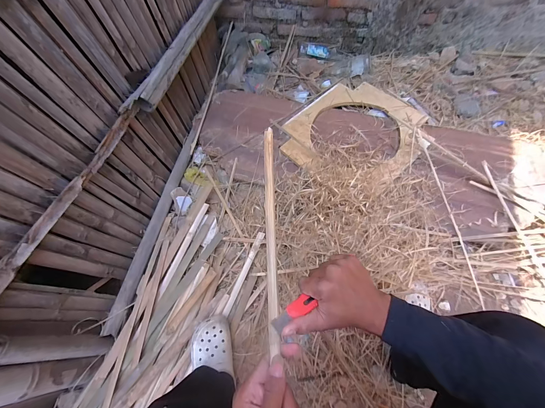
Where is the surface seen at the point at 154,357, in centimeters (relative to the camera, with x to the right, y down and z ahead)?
(-30.9, 40.1, 64.1)

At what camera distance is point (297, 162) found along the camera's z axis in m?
0.89

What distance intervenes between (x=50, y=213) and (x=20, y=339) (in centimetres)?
25.3

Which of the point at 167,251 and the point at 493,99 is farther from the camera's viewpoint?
the point at 493,99

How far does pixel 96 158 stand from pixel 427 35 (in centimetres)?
135.5

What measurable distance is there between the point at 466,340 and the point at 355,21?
123.9 cm

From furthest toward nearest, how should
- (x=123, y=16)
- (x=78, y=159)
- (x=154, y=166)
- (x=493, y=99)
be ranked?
(x=493, y=99) > (x=154, y=166) > (x=123, y=16) > (x=78, y=159)

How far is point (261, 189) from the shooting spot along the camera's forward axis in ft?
2.93

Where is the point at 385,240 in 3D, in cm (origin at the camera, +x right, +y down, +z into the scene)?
(32.1, 10.5, 69.4)

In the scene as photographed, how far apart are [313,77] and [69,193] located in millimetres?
1029

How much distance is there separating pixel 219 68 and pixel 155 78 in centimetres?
47.9

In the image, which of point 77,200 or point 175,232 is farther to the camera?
point 175,232

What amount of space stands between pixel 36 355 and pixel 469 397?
2.486ft

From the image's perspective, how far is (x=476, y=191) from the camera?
752 mm

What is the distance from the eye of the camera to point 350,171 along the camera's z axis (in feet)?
2.72

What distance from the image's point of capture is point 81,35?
562 mm

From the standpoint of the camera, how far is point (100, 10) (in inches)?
23.38

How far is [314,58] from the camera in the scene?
1.17 m

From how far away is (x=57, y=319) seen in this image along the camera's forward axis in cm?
58.6

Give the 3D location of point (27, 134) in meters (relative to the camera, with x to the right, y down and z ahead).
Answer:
(-0.487, -0.138, 0.486)

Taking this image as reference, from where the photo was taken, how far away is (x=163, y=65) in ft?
2.52

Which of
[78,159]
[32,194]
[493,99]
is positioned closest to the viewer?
[32,194]

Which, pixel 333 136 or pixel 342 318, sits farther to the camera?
pixel 333 136
